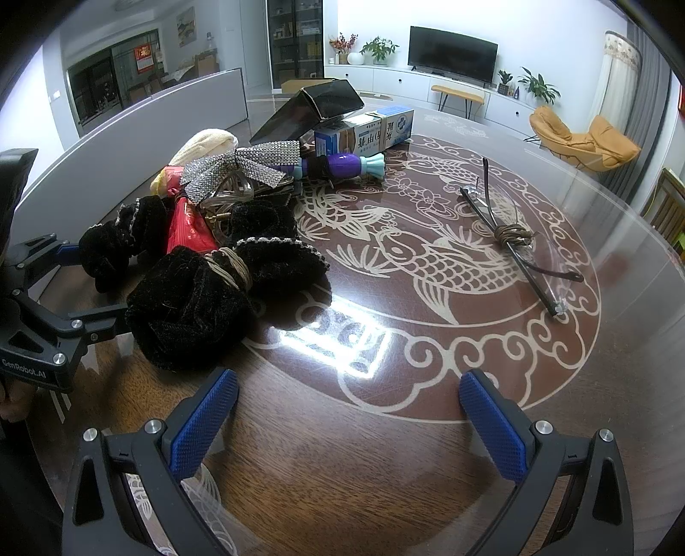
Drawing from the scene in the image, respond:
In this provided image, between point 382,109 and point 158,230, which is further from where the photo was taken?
point 382,109

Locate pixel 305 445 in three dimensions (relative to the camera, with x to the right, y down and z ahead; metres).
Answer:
(-0.017, 0.061, 0.093)

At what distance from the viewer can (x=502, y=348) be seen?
0.12 meters

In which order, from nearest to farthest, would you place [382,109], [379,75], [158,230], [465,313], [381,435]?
[381,435]
[465,313]
[158,230]
[382,109]
[379,75]

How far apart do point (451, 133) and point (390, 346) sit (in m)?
0.33

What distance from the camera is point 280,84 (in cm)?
251.6

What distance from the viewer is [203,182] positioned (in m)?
0.13

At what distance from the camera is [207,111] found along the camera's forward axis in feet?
0.93

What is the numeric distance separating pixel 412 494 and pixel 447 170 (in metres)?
0.25

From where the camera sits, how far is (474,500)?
75 millimetres

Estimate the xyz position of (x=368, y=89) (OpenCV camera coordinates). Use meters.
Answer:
(0.236, -2.220, 2.209)

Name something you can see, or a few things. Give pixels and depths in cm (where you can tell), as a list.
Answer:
- scrunchie [115,248]
- blue carton [367,132]: 20.6 cm
- purple bottle [338,164]: 18.2 cm

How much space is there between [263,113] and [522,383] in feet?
1.68

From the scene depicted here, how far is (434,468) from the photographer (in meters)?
0.09

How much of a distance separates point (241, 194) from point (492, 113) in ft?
8.96

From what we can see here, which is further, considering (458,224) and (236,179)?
(458,224)

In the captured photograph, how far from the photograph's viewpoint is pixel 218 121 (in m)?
0.31

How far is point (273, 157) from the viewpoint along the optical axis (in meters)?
0.14
